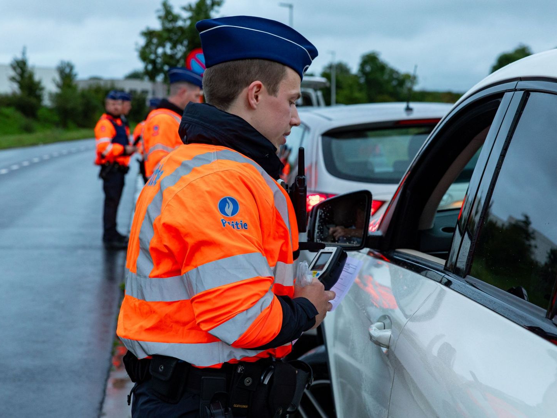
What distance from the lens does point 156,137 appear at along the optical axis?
258 inches

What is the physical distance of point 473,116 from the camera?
204 cm

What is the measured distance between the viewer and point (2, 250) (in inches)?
358

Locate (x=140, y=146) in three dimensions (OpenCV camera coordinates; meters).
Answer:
(-1.84, -0.84, 9.37)

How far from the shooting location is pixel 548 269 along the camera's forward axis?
57.2 inches

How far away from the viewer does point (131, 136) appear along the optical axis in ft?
142

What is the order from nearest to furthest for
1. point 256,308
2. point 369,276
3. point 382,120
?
point 256,308
point 369,276
point 382,120

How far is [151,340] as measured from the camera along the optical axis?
180cm

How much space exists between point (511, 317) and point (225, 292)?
25.0 inches

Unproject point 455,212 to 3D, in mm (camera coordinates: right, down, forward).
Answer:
(664, 12, 2630)

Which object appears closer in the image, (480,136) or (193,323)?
(193,323)

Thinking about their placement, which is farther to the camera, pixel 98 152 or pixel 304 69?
pixel 98 152

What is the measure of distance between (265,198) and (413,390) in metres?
0.60

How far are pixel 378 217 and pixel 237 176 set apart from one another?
1794 millimetres

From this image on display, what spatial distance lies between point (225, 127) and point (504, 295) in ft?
2.66

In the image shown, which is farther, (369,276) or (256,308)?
(369,276)

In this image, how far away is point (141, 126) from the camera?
30.7 feet

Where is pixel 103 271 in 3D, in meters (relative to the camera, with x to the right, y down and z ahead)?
(-1.99, 0.71, 8.00)

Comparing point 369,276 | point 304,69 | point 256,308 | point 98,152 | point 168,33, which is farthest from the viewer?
point 168,33

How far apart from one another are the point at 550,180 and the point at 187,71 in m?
5.66

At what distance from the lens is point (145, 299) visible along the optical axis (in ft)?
5.94

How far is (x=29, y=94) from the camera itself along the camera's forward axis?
60399 millimetres

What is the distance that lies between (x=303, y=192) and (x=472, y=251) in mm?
499
